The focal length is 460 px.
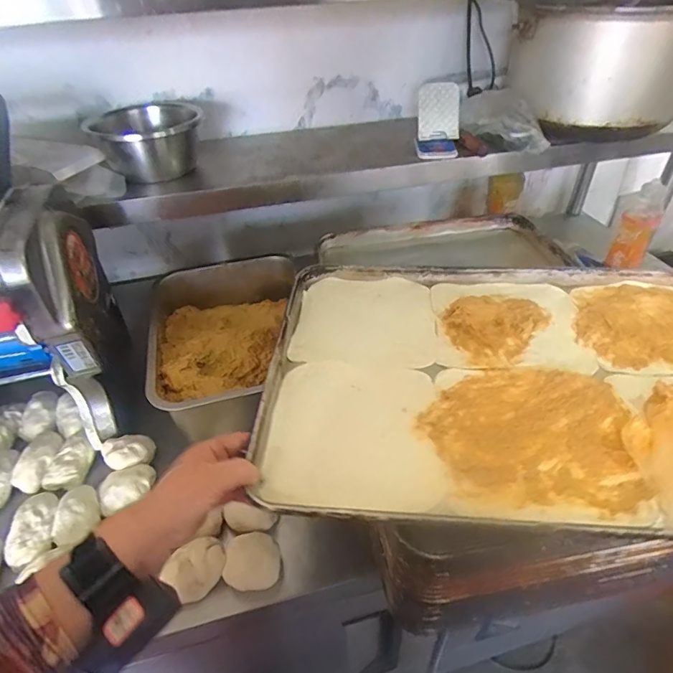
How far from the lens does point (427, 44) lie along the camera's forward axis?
38.51 inches

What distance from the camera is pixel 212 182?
30.50 inches

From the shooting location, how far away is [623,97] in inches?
32.52

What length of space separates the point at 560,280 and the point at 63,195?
29.16 inches

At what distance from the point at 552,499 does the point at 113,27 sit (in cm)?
76.2

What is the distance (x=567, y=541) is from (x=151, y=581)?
35.2cm

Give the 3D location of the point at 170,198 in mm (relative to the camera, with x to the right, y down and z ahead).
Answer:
(-266, -221, 738)

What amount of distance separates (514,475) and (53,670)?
1.323ft

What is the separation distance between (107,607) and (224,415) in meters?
0.331

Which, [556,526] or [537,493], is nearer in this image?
[556,526]

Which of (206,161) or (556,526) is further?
(206,161)

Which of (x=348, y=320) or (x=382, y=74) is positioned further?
(x=382, y=74)

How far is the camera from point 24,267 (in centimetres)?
50.5

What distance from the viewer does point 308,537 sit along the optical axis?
0.604m

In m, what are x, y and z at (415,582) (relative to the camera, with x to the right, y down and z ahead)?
(0.074, 0.230, 0.430)

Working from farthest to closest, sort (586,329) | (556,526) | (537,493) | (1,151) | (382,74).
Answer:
1. (382,74)
2. (1,151)
3. (586,329)
4. (537,493)
5. (556,526)

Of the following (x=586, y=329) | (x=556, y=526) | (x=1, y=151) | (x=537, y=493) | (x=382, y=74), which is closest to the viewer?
(x=556, y=526)

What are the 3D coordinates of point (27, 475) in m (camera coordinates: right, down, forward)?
(-0.442, 0.199, 0.660)

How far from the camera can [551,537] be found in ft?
1.317

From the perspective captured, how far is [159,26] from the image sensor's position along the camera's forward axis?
2.093ft

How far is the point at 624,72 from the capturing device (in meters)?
0.795

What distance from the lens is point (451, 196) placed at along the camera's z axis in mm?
1262

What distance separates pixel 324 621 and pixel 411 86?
1071mm
